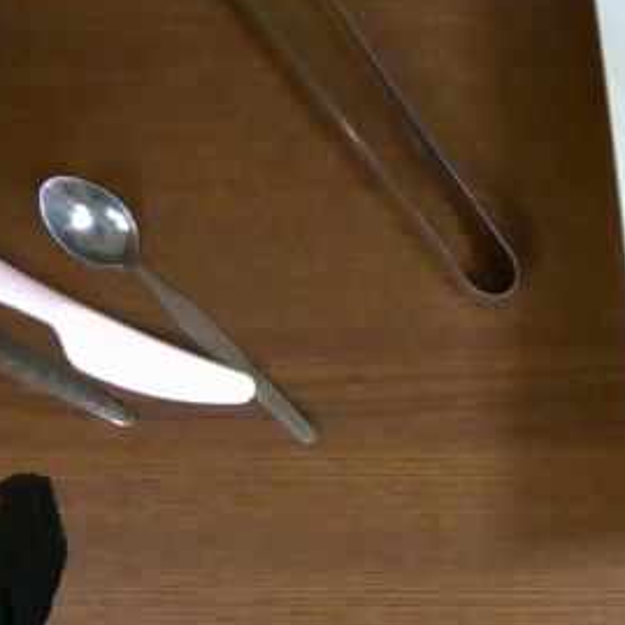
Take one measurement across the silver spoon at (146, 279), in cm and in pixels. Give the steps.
Physical span ≈ 13.9 cm
Edge pixels: (47, 180), (308, 441)
Span in the image = sqrt((308 - 47)^2 + (441 - 180)^2) = 369 px
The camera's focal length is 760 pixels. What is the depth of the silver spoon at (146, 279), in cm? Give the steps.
Distance = focal length * physical span / span in the image = 760 * 13.9 / 369 = 28.6 cm
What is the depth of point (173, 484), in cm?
27.9
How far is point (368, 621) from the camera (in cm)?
27.1
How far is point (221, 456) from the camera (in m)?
0.282
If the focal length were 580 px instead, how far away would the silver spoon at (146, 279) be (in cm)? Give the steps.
Distance = focal length * physical span / span in the image = 580 * 13.9 / 369 = 21.8 cm
